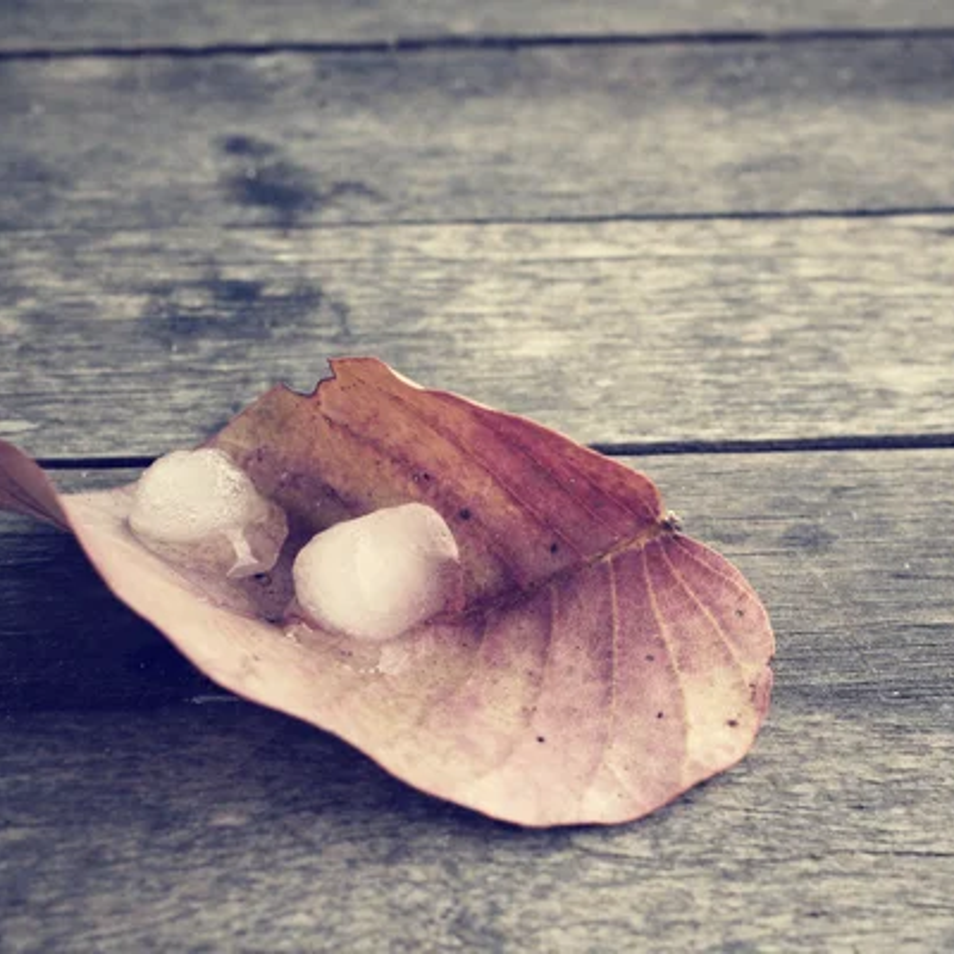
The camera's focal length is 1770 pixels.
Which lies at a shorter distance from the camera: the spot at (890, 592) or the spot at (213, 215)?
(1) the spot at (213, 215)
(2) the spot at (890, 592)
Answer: 2
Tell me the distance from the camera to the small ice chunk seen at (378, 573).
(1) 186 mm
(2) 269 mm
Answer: 2
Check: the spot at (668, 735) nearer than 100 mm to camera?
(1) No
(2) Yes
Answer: 1
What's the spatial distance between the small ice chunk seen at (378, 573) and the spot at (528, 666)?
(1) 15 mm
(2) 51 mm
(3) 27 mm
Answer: 3
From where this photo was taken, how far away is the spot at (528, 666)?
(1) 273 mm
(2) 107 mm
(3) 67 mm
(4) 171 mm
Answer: 1
